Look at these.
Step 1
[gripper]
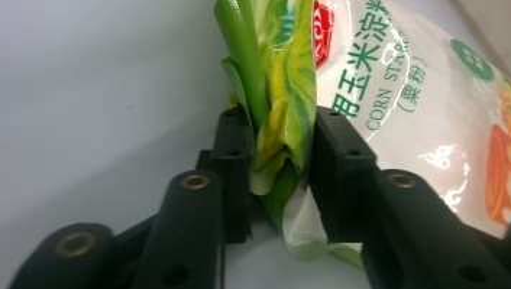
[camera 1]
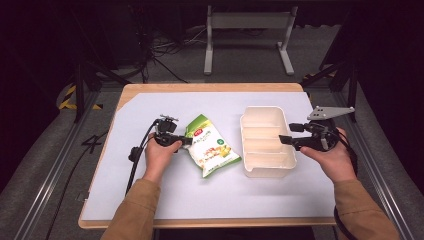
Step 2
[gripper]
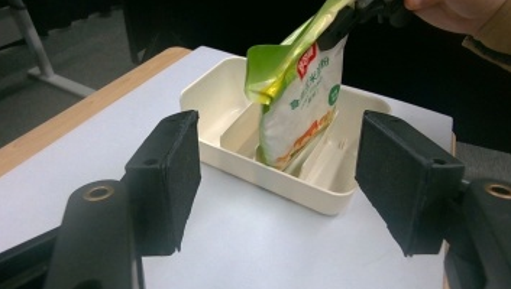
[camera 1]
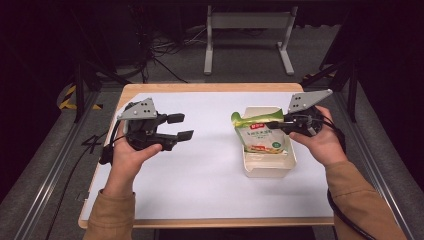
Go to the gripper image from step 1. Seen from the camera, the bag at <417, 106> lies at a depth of 4 inches.
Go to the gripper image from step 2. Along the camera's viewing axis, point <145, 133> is 18 inches out.
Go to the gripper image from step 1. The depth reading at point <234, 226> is 3 inches.
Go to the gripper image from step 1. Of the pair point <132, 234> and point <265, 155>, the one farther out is point <265, 155>.
